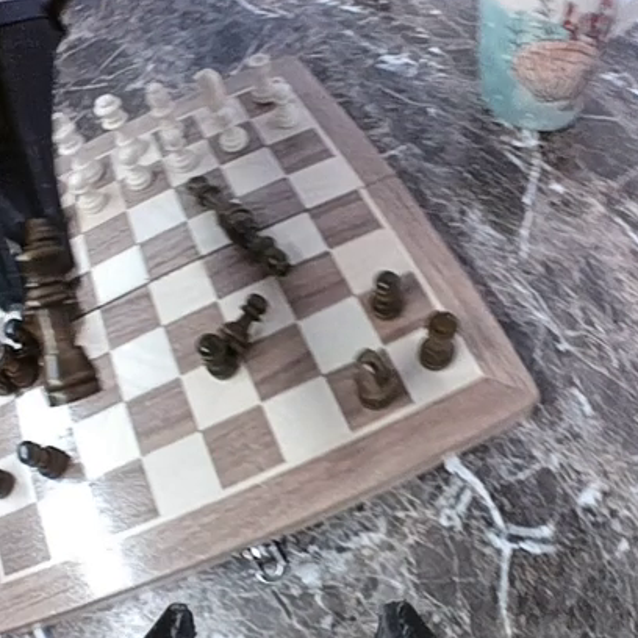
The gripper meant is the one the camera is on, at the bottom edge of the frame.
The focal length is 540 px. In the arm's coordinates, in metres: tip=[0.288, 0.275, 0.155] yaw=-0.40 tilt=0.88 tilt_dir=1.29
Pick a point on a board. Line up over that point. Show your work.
Board: at (194, 468)
Going straight down, the gripper lands at: (335, 603)
Gap right in the picture ≈ -0.059 m
Gap up in the picture ≈ 0.061 m
Picture right, in the arm's axes = (cos(yaw), sin(yaw)) = (cos(-0.40), sin(-0.40)) = (0.921, -0.389)
Picture up, in the arm's axes = (-sin(yaw), cos(yaw)) = (0.389, 0.921)
Move = gap right × picture right + gap up × picture up = -0.059 × (0.921, -0.389) + 0.061 × (0.389, 0.921) = (-0.031, 0.079) m
Target = tip + move = (0.288, 0.275) + (-0.031, 0.079) = (0.257, 0.354) m
Distance to move = √((-0.031)² + 0.079²) = 0.085 m
Already lined up (within 0.02 m)? 0.085 ≥ 0.02, so no
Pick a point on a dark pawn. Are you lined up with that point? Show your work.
Dark pawn: at (47, 460)
Going straight down, the gripper lands at: (335, 603)
Gap right in the picture ≈ -0.129 m
Gap up in the picture ≈ 0.061 m
Picture right, in the arm's axes = (cos(yaw), sin(yaw)) = (cos(-0.40), sin(-0.40)) = (0.921, -0.389)
Picture up, in the arm's axes = (-sin(yaw), cos(yaw)) = (0.389, 0.921)
Move = gap right × picture right + gap up × picture up = -0.129 × (0.921, -0.389) + 0.061 × (0.389, 0.921) = (-0.095, 0.106) m
Target = tip + move = (0.288, 0.275) + (-0.095, 0.106) = (0.193, 0.381) m
Distance to move = √((-0.095)² + 0.106²) = 0.142 m
Lined up (within 0.02 m)? 0.142 ≥ 0.02, so no
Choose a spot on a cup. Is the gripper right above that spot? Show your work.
Cup: at (544, 27)
Going straight down, the gripper lands at: (335, 603)
Gap right in the picture ≈ 0.136 m
Gap up in the picture ≈ 0.268 m
Picture right, in the arm's axes = (cos(yaw), sin(yaw)) = (cos(-0.40), sin(-0.40)) = (0.921, -0.389)
Picture up, in the arm's axes = (-sin(yaw), cos(yaw)) = (0.389, 0.921)
Move = gap right × picture right + gap up × picture up = 0.136 × (0.921, -0.389) + 0.268 × (0.389, 0.921) = (0.230, 0.194) m
Target = tip + move = (0.288, 0.275) + (0.230, 0.194) = (0.518, 0.469) m
Distance to move = √(0.230² + 0.194²) = 0.301 m
Lined up (within 0.02 m)? 0.301 ≥ 0.02, so no
